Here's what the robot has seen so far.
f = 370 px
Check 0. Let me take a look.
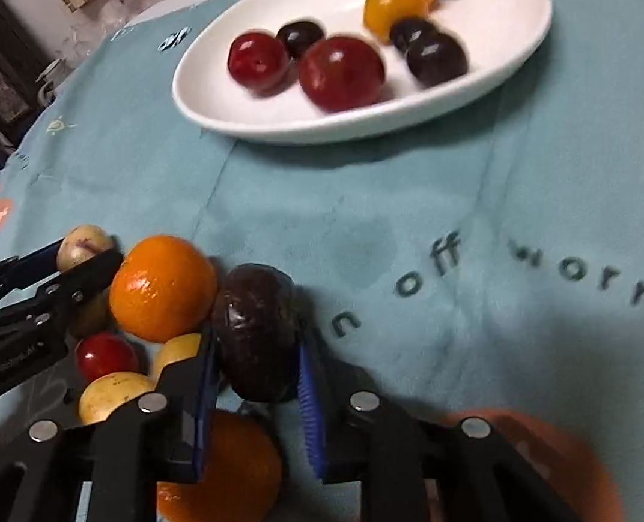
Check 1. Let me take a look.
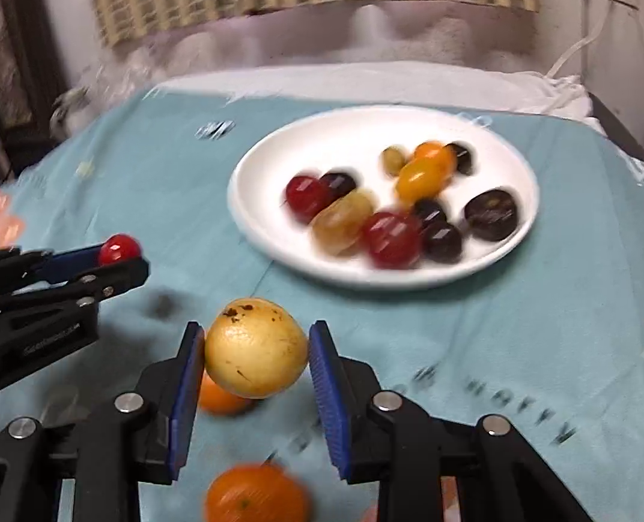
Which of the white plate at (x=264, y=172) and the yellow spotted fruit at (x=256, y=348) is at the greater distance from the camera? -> white plate
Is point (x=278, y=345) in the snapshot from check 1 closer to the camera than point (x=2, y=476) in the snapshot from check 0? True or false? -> false
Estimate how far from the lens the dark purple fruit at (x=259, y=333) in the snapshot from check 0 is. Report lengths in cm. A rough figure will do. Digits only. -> 10
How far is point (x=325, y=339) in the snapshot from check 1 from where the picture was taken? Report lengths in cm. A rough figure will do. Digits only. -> 11
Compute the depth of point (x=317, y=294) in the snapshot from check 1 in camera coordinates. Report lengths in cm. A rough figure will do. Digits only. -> 24
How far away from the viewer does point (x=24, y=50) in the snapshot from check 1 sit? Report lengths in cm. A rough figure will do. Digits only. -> 94
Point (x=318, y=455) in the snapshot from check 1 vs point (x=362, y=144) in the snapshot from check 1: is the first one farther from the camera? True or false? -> false
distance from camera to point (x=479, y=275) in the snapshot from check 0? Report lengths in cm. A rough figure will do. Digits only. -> 11
